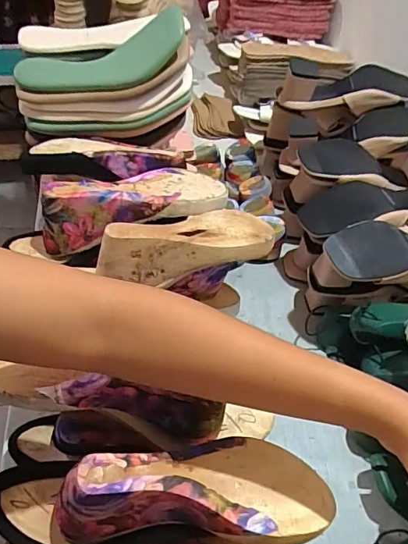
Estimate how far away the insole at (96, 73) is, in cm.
60.0
